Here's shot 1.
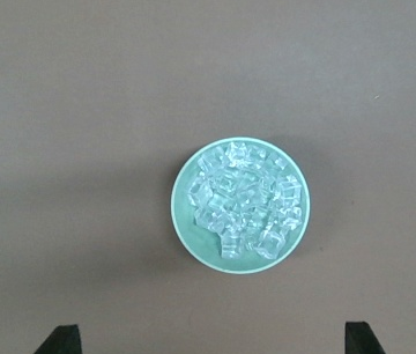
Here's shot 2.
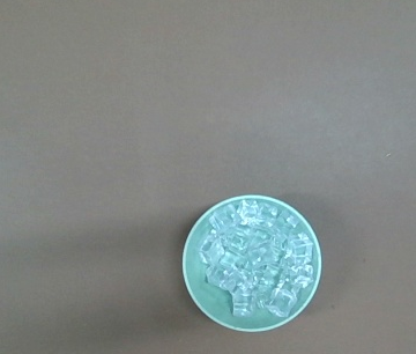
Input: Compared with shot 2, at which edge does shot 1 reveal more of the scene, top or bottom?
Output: Bottom
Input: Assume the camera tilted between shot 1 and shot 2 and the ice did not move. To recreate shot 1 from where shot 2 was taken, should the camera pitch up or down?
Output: Down
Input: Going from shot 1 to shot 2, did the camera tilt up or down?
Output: Up
